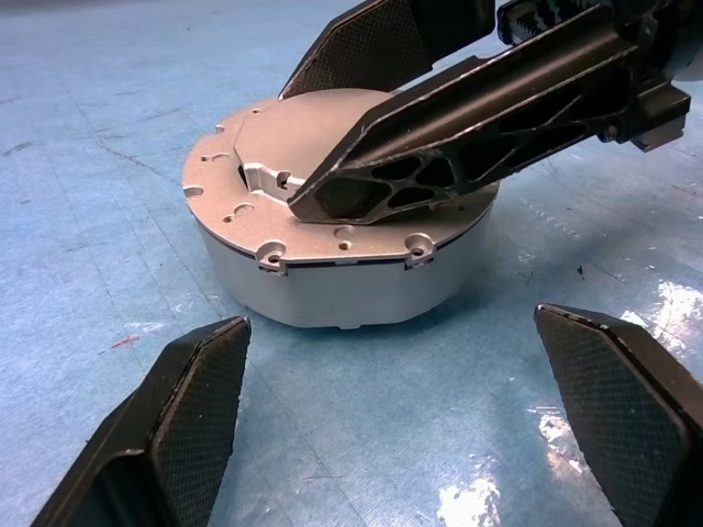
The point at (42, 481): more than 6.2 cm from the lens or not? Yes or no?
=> Yes
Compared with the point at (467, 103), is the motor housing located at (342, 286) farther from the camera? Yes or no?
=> Yes
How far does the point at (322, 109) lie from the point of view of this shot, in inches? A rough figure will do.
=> About 5 in
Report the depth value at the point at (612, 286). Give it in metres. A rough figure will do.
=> About 0.15 m
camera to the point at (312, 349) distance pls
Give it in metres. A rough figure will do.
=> About 0.13 m
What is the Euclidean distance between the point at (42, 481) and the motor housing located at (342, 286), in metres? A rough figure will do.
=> About 0.08 m
